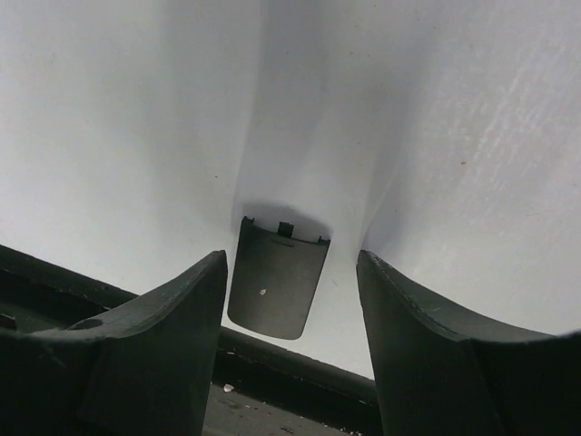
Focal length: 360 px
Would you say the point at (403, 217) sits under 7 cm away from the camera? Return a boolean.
false
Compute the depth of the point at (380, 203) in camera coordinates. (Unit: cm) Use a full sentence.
The point at (380, 203) is at a depth of 14.1 cm.
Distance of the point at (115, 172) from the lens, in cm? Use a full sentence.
The camera is separated from the point at (115, 172) by 15.8 cm.
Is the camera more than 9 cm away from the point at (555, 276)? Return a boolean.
true
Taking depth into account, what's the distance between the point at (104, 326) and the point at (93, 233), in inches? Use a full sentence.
From the point at (104, 326) to the point at (93, 233) it is 4.6 in.
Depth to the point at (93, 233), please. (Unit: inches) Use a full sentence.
The camera sees the point at (93, 233) at a depth of 6.9 in.
